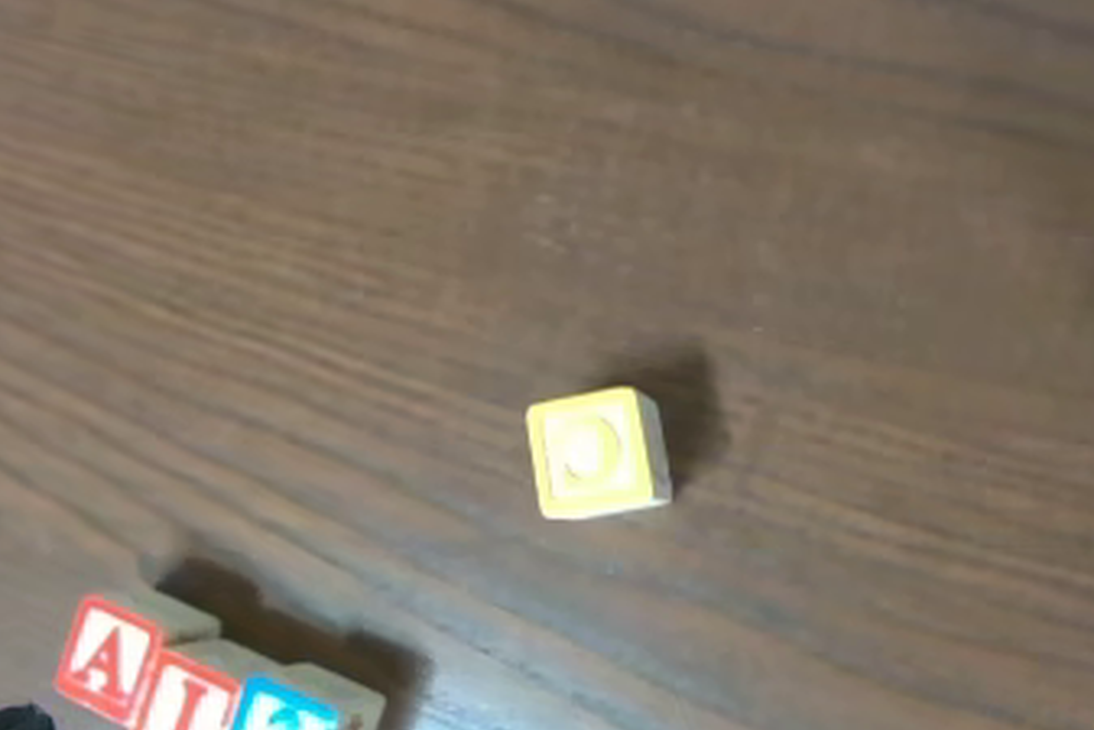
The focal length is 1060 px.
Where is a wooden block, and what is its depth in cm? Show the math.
Location: (128, 627)
Opposite edges: (100, 714), (159, 598)
Size in pixels = sqrt((159 - 100)^2 + (714 - 598)^2) = 130 px
Actual size ≈ 3.6 cm
Depth = focal length * actual size / size in pixels = 1060 * 3.6 / 130 = 29.4 cm
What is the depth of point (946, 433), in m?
0.276
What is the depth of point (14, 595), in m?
0.353
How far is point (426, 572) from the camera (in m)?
0.312
